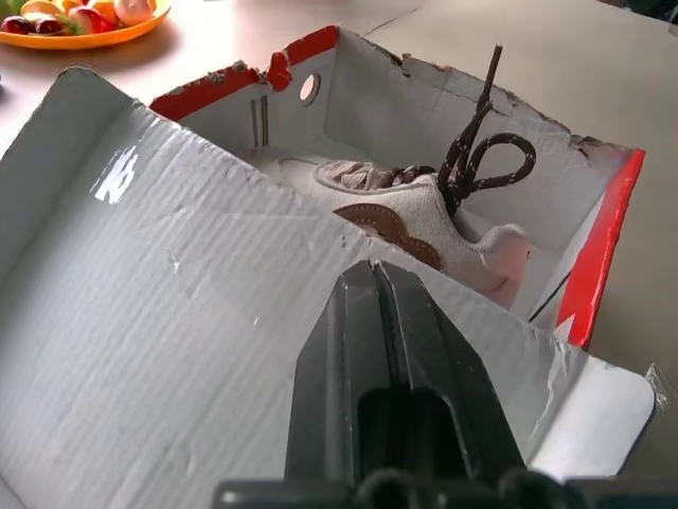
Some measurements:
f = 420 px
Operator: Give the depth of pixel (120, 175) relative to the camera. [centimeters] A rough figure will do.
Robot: About 13 centimeters.
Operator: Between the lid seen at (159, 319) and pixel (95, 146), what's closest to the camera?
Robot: The lid seen at (159, 319).
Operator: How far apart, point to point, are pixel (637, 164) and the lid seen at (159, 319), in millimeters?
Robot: About 180 millimeters.
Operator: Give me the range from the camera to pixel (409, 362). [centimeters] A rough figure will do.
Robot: About 6 centimeters.
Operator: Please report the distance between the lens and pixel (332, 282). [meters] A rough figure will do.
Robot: About 0.11 meters.
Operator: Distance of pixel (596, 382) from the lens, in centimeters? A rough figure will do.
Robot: About 9 centimeters.
